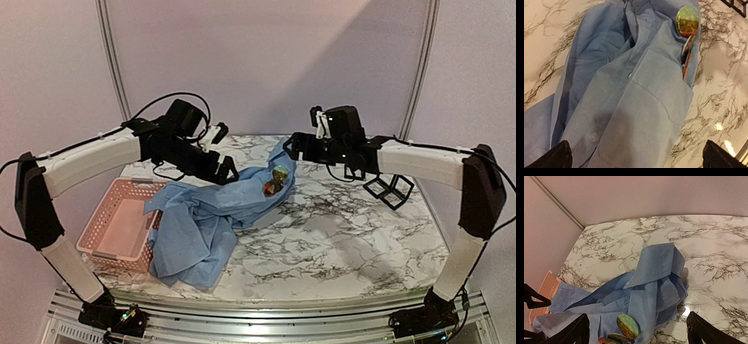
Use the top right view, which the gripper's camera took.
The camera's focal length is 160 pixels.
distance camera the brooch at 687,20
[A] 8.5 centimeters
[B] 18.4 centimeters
[B] 18.4 centimeters
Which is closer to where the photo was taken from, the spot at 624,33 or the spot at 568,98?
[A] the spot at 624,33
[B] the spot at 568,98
[B] the spot at 568,98
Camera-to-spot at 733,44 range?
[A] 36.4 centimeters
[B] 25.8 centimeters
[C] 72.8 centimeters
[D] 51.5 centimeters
[A] 36.4 centimeters
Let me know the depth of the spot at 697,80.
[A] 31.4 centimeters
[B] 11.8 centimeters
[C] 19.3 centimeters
[A] 31.4 centimeters
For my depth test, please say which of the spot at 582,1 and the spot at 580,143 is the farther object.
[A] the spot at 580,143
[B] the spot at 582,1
[B] the spot at 582,1
